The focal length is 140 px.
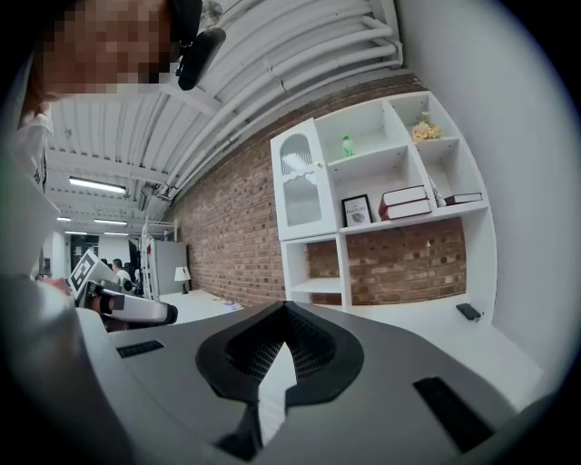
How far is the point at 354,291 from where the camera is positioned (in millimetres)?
776

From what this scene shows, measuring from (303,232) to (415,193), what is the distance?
1.612 ft

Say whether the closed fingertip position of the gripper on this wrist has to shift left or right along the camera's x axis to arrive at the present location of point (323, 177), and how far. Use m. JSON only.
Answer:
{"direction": "right", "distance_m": 0.165}

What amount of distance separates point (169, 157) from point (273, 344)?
117.76 inches

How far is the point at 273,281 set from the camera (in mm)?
1098

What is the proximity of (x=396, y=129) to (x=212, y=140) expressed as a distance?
1.75m

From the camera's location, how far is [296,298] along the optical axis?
708 mm

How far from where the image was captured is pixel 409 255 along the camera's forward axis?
2.059ft

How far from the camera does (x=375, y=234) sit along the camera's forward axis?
2.429 ft

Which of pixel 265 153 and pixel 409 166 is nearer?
pixel 409 166

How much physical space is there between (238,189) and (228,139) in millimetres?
659

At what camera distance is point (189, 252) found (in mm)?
2031

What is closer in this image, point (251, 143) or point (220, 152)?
point (251, 143)

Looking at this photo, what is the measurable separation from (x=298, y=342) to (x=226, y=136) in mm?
1922

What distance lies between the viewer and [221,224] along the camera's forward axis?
1.54 m

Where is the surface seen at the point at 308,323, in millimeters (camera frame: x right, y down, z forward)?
(12, 59, 79)

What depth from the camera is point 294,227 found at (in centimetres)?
67.0

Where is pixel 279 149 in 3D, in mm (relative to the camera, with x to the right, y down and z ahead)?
(-61, -499, 751)

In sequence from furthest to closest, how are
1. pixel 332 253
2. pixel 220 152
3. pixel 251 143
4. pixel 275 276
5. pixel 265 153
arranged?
pixel 220 152 → pixel 251 143 → pixel 265 153 → pixel 275 276 → pixel 332 253

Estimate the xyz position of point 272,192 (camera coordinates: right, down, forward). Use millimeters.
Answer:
(-144, -343, 1164)

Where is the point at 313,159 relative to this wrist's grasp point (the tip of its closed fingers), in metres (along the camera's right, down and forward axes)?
(0.128, -0.417, 0.525)

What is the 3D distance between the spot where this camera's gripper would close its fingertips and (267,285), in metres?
1.12

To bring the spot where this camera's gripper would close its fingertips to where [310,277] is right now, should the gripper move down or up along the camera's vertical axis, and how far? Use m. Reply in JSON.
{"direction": "down", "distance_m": 0.261}

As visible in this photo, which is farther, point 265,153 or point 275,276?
point 265,153

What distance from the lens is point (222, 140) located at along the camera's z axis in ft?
4.58

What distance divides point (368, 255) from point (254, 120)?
5.261 ft

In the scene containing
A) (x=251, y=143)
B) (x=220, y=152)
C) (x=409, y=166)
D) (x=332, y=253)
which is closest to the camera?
(x=409, y=166)
